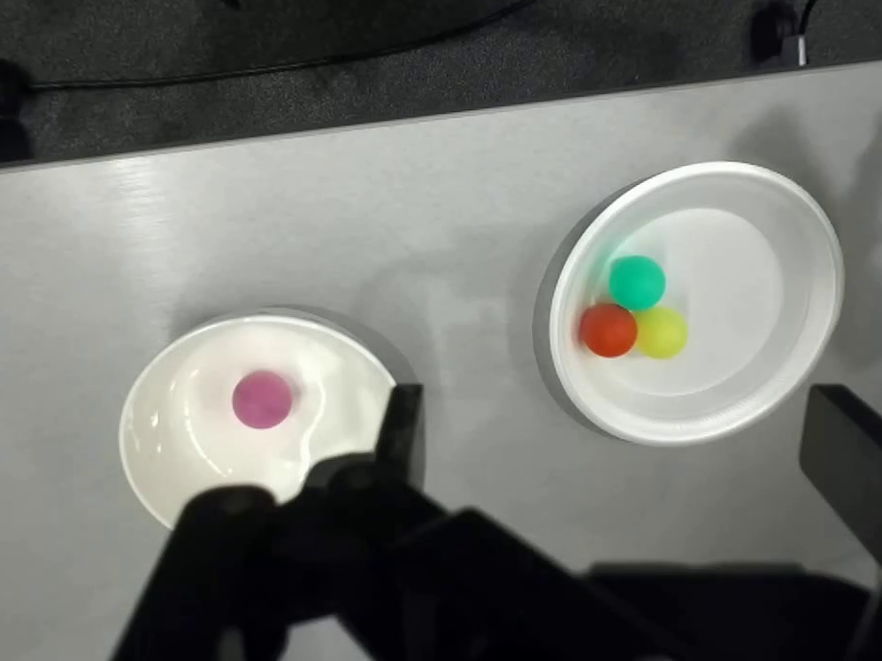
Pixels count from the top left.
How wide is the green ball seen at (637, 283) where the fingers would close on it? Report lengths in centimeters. About 4.0 cm.
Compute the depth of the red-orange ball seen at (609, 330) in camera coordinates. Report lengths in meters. About 0.490 m.
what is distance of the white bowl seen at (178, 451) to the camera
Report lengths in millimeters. About 473 mm.
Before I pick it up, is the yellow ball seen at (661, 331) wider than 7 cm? No.
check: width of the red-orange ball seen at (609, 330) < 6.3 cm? Yes.
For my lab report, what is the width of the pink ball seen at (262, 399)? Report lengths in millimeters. About 40 mm.
